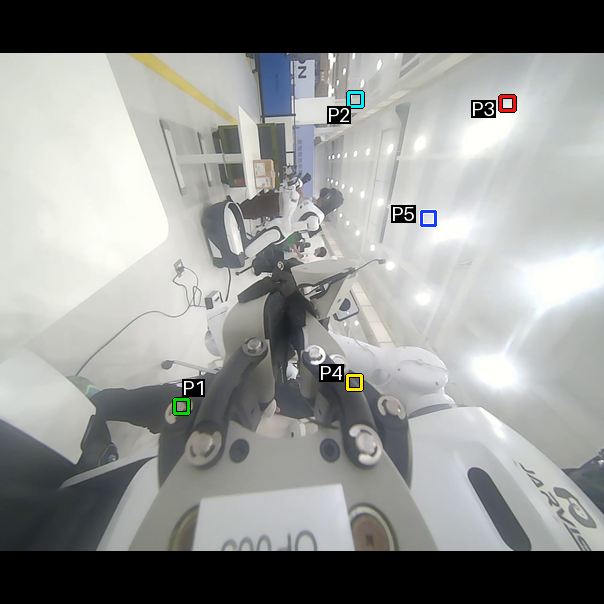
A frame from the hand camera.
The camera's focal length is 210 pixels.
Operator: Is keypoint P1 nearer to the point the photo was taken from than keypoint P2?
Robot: Yes
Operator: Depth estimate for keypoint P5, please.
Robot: Approximately 403 cm
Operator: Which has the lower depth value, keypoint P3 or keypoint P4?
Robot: Keypoint P4
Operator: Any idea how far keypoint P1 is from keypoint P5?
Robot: Approximately 504 cm
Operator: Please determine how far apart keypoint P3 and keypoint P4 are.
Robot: Approximately 468 cm
